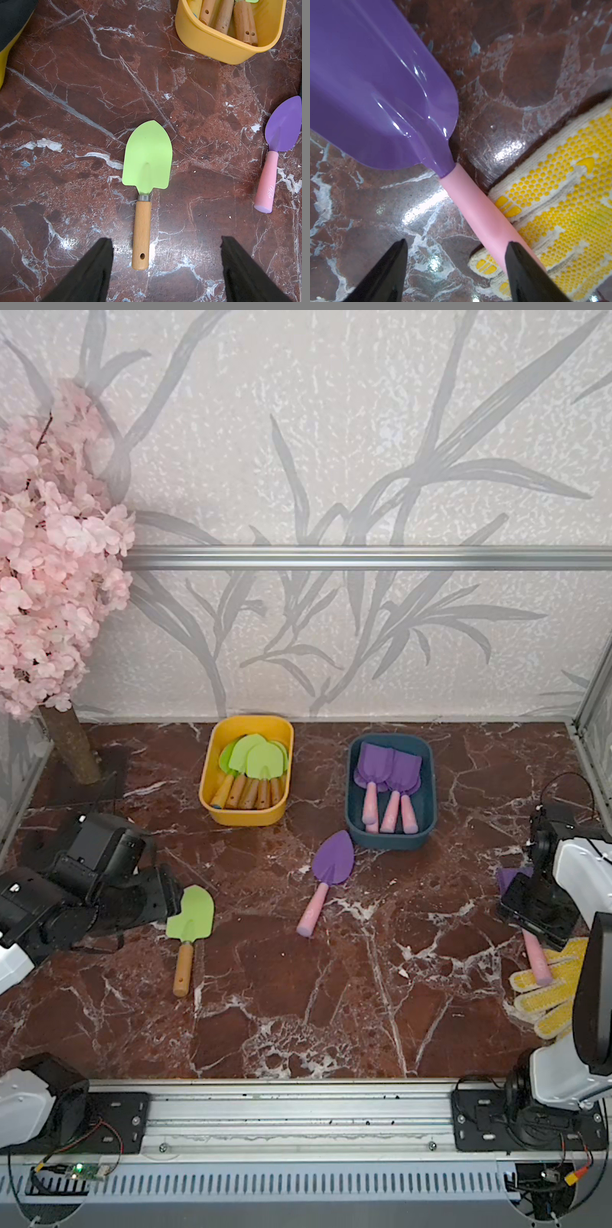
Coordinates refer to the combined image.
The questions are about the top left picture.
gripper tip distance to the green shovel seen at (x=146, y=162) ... 0.17 meters.
